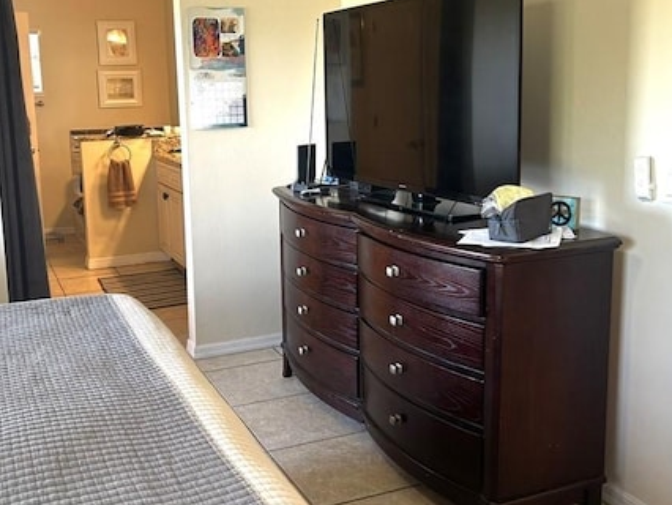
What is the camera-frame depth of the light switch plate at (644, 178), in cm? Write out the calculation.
Edges: (643, 155), (645, 201)
True size across the line of sight: about 13.5 cm
Size in pixels = sqrt((645 - 643)^2 + (201 - 155)^2) = 46 px
Focal length: about 740 px
Distance from the camera = focal length * true size / size in pixels = 740 * 13.5 / 46 = 217.2 cm
